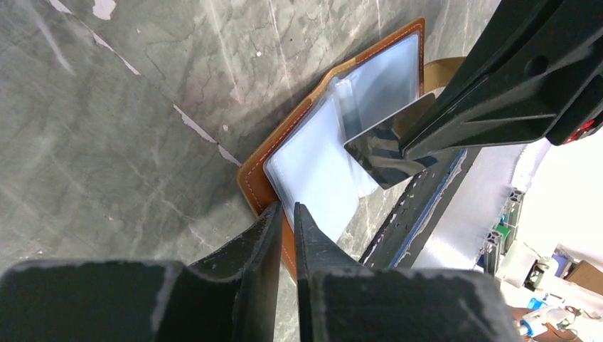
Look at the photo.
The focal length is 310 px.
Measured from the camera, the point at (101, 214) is 12 cm away.
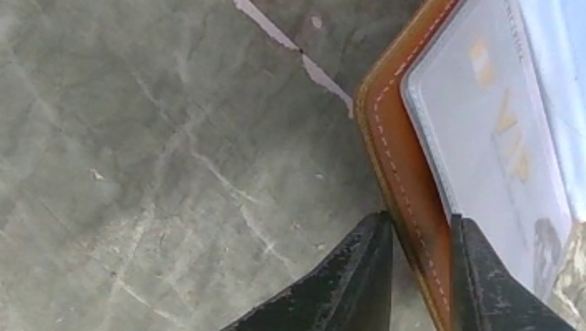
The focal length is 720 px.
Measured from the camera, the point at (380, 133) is 16 cm away.
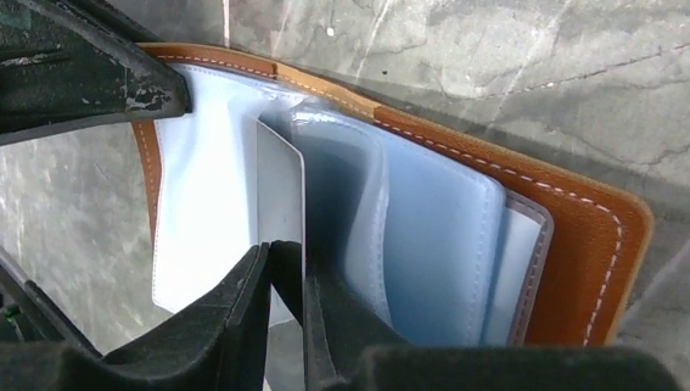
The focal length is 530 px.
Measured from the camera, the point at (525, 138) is 11 cm away.
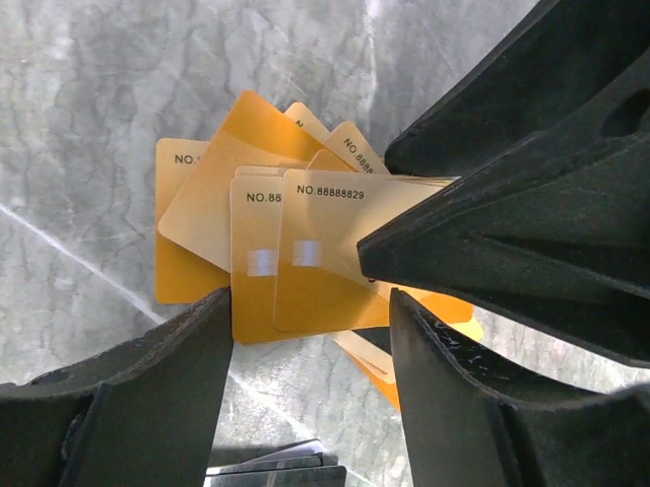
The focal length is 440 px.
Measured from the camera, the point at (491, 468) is 6 cm away.
